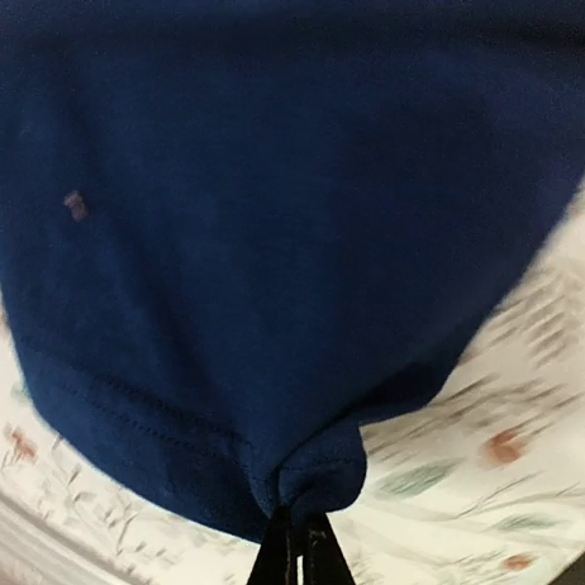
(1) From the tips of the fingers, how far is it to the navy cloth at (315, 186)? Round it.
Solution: 8 centimeters in a straight line.
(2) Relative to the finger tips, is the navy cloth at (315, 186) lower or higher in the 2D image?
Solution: The navy cloth at (315, 186) is higher in the 2D image.
